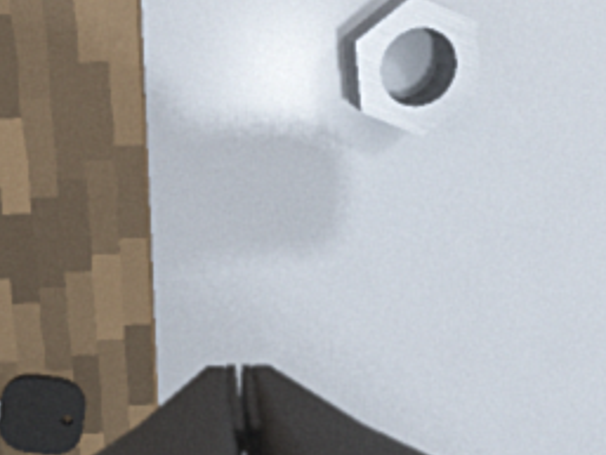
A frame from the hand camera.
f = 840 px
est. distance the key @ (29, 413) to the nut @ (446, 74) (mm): 162
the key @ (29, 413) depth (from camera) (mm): 257
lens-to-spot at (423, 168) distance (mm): 259
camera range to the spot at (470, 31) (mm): 232
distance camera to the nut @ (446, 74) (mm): 241
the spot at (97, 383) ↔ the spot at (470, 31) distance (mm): 151
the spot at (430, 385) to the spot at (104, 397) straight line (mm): 107
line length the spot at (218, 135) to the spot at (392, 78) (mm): 52
